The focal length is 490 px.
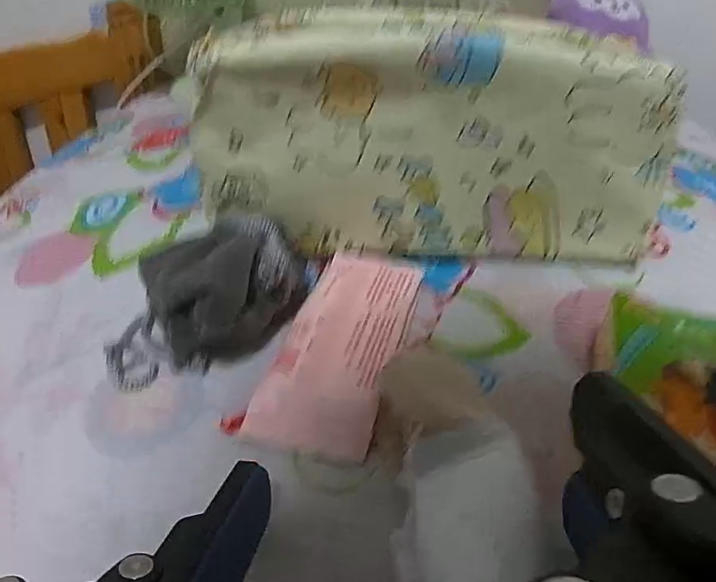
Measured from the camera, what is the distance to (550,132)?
168mm

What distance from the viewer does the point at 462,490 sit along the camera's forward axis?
10.9 centimetres

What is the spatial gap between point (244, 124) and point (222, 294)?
68mm

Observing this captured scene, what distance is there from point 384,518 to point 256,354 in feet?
0.253

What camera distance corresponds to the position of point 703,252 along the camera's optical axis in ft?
0.727

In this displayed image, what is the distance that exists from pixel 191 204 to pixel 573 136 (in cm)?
20.8

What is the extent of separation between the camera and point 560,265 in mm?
208

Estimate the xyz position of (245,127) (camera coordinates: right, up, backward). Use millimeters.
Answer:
(-43, 62, -174)

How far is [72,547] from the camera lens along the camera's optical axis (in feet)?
0.361

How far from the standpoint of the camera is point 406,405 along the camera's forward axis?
12.7 centimetres

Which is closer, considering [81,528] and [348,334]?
[81,528]

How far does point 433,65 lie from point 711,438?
146 mm

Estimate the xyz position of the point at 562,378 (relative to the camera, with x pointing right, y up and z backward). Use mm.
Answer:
(69, -29, -155)

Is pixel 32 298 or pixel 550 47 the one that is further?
pixel 32 298

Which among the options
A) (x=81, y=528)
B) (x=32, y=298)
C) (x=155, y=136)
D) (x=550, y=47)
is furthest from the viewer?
(x=155, y=136)

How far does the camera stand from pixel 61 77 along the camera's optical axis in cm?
62.1

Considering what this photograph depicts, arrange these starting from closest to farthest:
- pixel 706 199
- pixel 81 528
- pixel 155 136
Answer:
pixel 81 528 < pixel 706 199 < pixel 155 136

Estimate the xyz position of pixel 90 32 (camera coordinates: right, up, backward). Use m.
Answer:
(-0.414, 0.399, -0.592)

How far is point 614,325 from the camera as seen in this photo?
0.142 meters

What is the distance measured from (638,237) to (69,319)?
25.8cm

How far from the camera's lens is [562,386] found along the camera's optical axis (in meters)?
0.152

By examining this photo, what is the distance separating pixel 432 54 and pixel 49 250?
236 millimetres

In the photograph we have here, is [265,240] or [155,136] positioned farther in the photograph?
[155,136]
